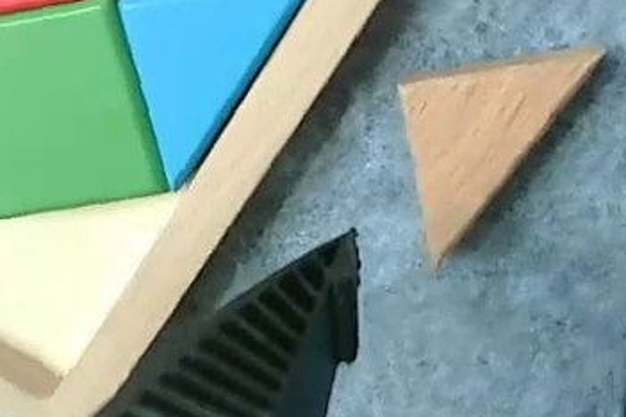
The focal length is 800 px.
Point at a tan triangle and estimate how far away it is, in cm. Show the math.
Position in the image: (491, 129)
Opposite edges: (417, 77), (522, 160)
Apparent size = √((522 - 417)² + (160 - 77)²) = 134 px
Physical size ≈ 2.3 cm
Depth = focal length · physical size / apparent size = 800 · 2.3 / 134 = 13.7 cm
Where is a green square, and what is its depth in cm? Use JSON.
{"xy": [49, 107], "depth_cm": 13.6}
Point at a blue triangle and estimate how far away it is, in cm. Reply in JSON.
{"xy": [211, 54], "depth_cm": 13.2}
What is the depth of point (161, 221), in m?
0.148
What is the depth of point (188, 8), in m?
0.130
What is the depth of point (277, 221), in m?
0.150
